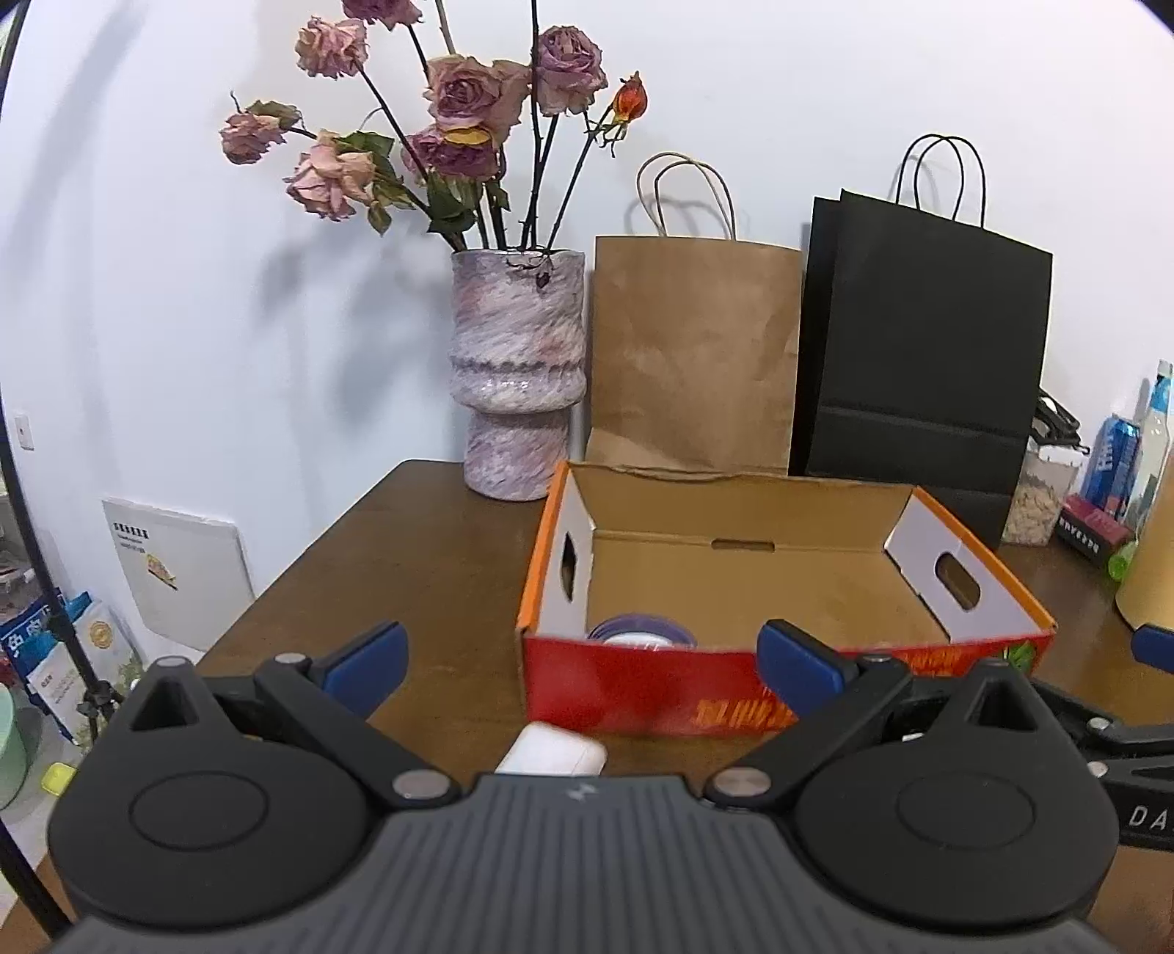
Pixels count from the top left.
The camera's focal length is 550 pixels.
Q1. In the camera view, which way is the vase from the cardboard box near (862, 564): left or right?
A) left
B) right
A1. A

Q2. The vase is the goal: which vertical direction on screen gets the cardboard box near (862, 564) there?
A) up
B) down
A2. A

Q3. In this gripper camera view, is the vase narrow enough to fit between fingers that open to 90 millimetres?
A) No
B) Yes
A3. A

